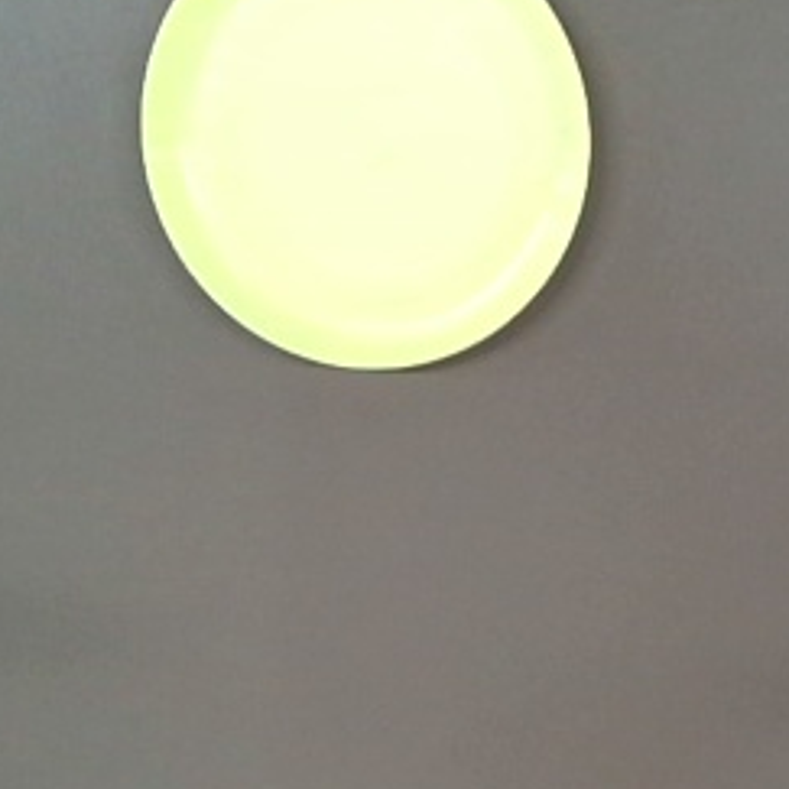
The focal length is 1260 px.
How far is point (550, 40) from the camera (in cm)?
50.3
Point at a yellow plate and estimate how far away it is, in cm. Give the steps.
Location: (365, 89)
Edges: (144, 133), (589, 133)
Span in the image = 589 - 144 = 445 px
True span ≈ 18.4 cm
Depth = focal length × true span / span in the image = 1260 × 18.4 / 445 = 52.1 cm
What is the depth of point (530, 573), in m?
0.591
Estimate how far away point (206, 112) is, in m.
0.521
